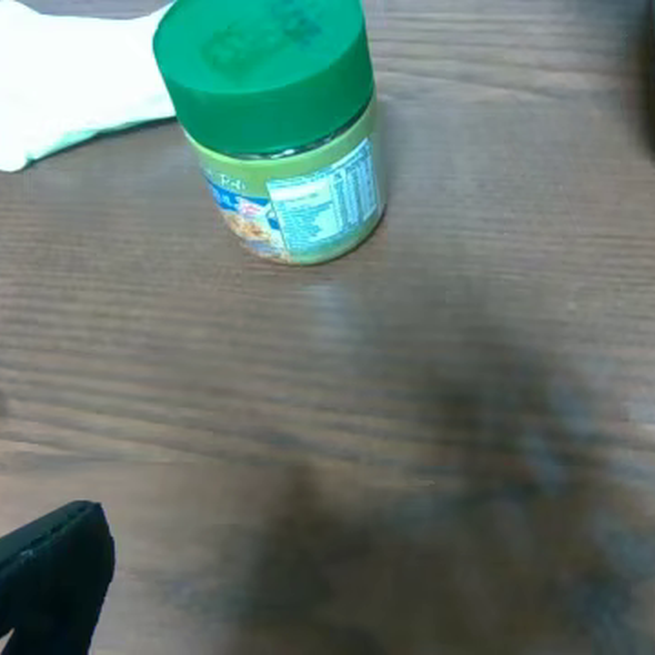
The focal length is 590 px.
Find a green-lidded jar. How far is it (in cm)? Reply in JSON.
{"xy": [264, 60], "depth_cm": 17.5}
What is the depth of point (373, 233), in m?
0.243
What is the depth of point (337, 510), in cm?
18.6
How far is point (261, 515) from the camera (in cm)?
18.7
